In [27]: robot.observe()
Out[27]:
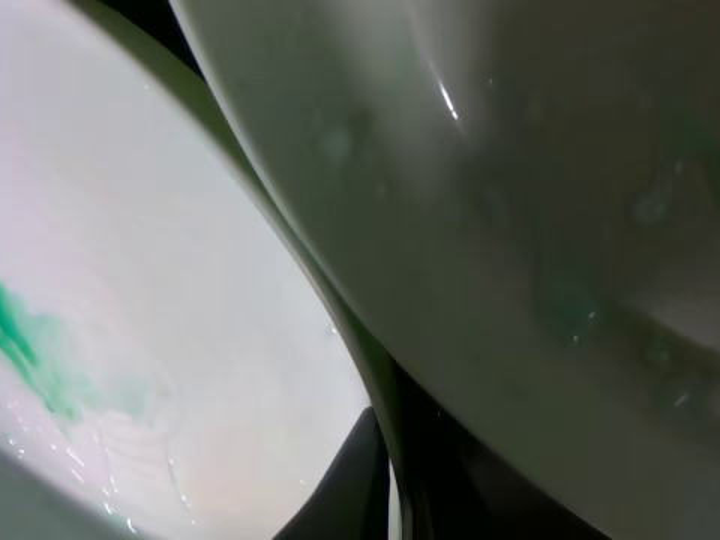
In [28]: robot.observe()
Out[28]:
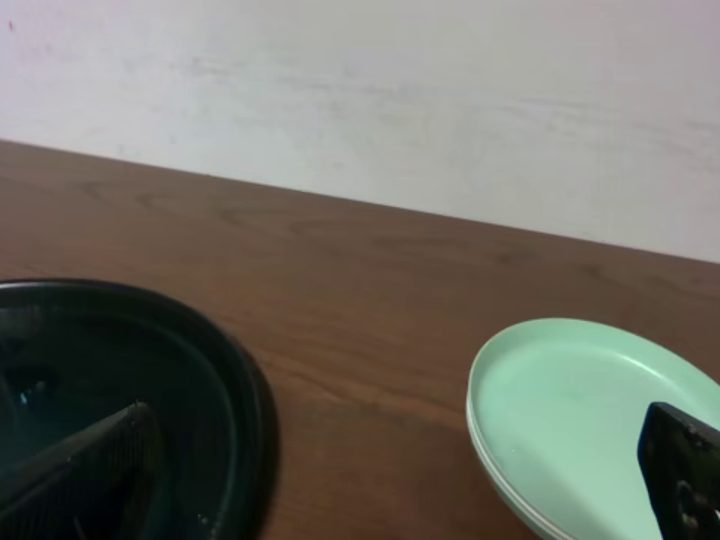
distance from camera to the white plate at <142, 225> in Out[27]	9.4 cm.
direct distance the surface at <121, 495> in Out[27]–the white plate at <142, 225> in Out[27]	11.4 cm.
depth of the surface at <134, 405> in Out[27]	13.0 cm.
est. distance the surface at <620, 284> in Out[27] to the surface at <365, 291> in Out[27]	3.8 cm.
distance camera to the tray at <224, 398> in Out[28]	32.4 cm.
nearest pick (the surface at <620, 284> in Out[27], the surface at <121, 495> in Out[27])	The surface at <620, 284> in Out[27].
